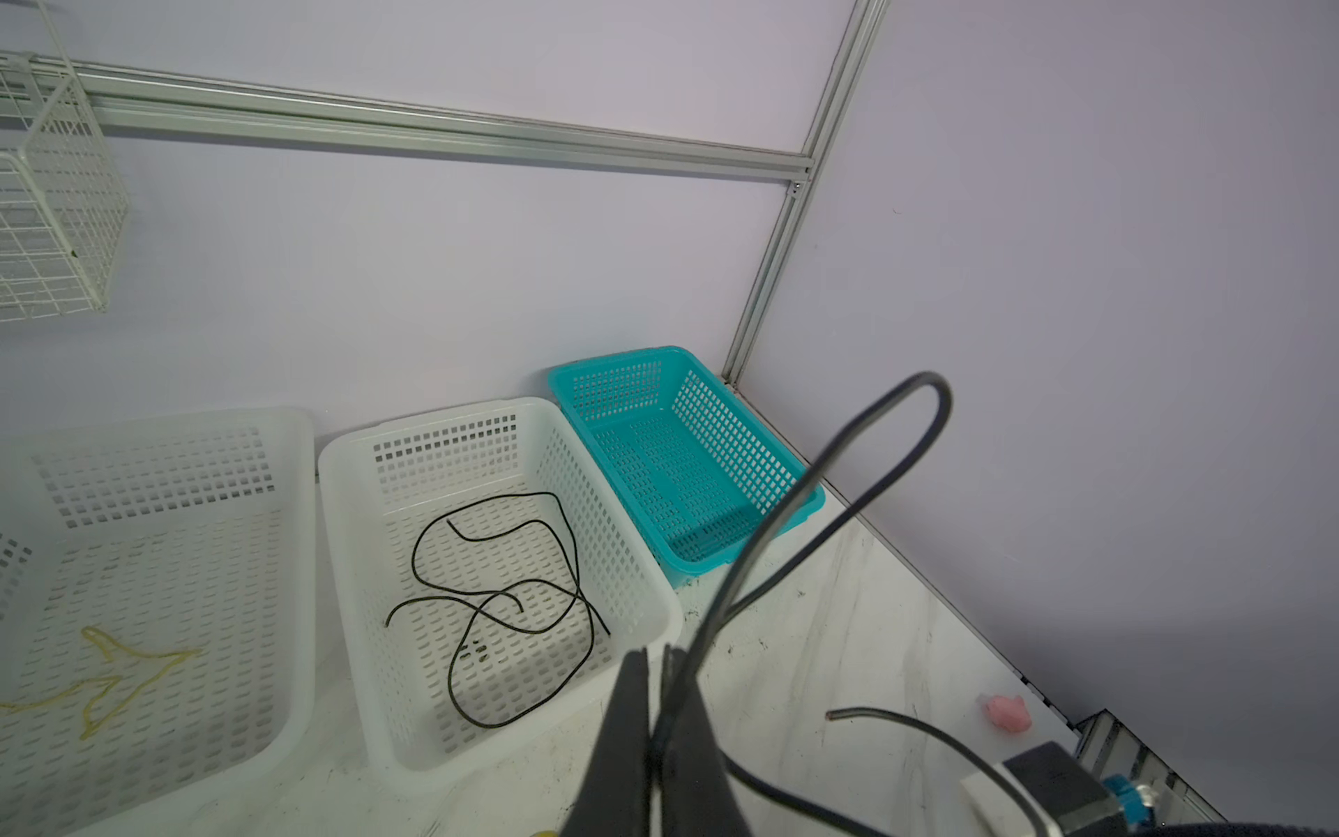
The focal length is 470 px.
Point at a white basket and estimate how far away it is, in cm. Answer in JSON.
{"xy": [402, 472], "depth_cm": 55.6}
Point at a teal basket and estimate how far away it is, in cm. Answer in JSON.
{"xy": [699, 469], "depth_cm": 74.5}
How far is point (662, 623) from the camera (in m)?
0.45
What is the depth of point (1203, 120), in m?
0.45
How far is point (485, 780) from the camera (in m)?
0.41
